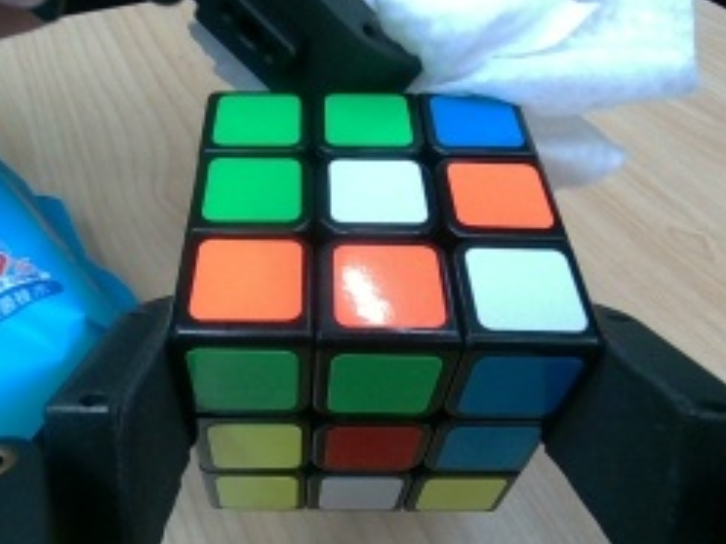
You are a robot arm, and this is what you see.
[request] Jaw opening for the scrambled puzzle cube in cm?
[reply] around 4.9cm
